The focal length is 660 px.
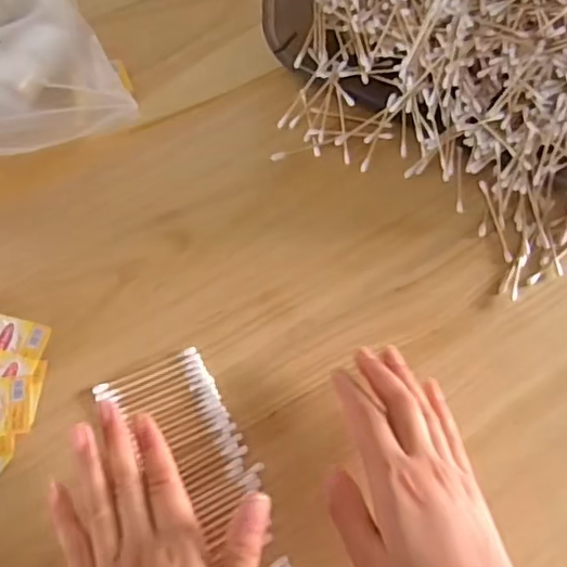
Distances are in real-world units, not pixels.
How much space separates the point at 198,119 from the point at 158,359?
203 millimetres

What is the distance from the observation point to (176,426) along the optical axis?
0.44 meters

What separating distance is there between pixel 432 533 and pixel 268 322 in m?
0.18

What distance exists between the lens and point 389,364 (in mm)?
429

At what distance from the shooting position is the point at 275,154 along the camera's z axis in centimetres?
52.5

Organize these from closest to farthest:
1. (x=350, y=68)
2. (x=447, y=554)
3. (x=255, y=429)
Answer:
1. (x=447, y=554)
2. (x=255, y=429)
3. (x=350, y=68)

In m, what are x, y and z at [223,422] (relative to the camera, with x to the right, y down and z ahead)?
(-0.039, 0.089, 0.439)

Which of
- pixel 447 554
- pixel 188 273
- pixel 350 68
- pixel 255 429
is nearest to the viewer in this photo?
pixel 447 554

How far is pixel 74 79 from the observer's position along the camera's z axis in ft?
1.65

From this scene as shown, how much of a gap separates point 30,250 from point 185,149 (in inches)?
5.56

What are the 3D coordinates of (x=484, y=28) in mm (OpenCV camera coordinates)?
(155, -197, 489)

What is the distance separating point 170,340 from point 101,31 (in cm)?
30.2

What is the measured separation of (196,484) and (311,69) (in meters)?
0.34

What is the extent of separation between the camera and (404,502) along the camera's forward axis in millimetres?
353

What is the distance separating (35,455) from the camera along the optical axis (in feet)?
1.41

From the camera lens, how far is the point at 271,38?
54.3cm

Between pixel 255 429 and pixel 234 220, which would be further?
pixel 234 220

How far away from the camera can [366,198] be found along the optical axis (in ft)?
1.70

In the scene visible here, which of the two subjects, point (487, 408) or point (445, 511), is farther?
point (487, 408)

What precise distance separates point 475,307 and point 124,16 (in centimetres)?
40.3

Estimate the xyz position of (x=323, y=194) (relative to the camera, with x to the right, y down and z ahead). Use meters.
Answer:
(0.032, -0.072, 0.515)

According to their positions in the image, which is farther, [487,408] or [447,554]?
[487,408]

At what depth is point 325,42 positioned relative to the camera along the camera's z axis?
1.817 ft
